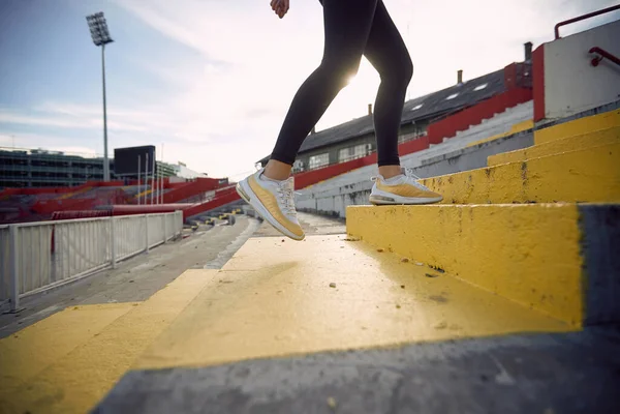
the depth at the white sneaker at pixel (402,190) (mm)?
Around 1185 mm
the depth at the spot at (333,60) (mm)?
Around 1063 mm
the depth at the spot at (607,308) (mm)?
Around 807 mm
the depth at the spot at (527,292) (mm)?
Around 851 mm
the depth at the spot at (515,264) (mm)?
Around 863 mm
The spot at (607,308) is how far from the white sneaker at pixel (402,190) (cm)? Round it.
Around 64 cm
